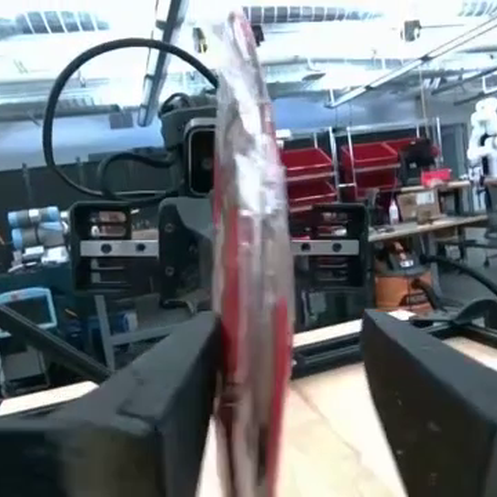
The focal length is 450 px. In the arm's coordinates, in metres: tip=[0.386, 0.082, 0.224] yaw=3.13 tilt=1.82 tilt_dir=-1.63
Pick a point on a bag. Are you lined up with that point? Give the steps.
Bag: at (250, 278)
Going straight down, the gripper lands at: (287, 325)
Gap right in the picture ≈ -0.006 m
Gap up in the picture ≈ -0.013 m (measured parallel to the ground, though from here the point appears above the landing spot)
Picture right, in the arm's axes = (cos(yaw), sin(yaw)) = (cos(3.13), sin(3.13)) = (-1.000, 0.012)
Picture up, in the arm's axes = (-sin(yaw), cos(yaw)) = (-0.012, -1.000)
Move = gap right × picture right + gap up × picture up = -0.006 × (-1.000, 0.012) + (-0.013) × (-0.012, -1.000) = (0.006, 0.013) m
Target = tip + move = (0.386, 0.082) + (0.006, 0.013) = (0.392, 0.095) m
Distance to move = √(0.006² + 0.013²) = 0.014 m
Lined up (within 0.02 m)? 0.014 < 0.02, so yes
